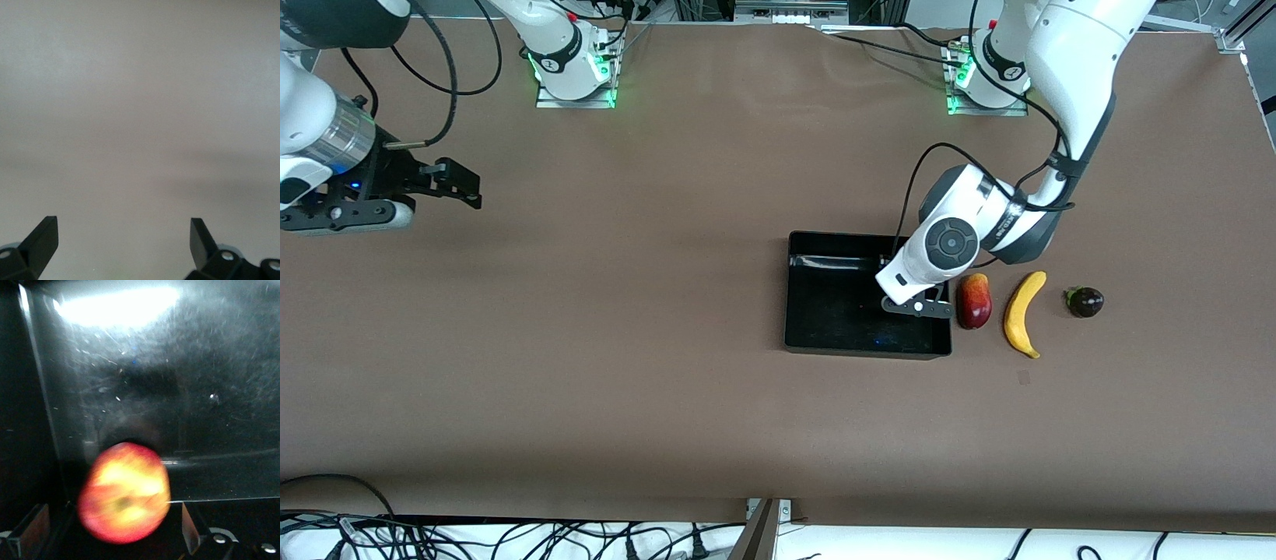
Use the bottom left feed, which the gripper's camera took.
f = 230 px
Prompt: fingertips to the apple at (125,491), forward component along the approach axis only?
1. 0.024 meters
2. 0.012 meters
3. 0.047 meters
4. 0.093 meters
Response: 2.

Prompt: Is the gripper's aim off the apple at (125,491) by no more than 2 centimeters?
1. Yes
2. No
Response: 1.

